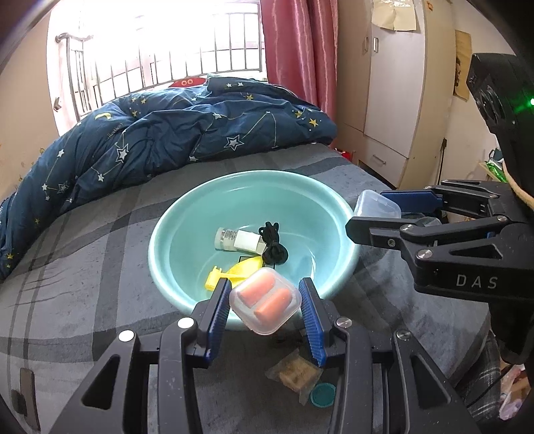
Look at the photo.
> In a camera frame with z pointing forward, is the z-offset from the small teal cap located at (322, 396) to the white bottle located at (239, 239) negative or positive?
Positive.
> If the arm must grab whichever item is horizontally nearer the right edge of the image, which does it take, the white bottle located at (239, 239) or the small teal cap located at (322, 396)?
The small teal cap.
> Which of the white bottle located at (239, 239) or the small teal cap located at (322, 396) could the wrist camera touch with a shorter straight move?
The small teal cap.
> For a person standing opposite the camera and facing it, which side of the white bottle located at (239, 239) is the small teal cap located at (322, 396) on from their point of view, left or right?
Left.
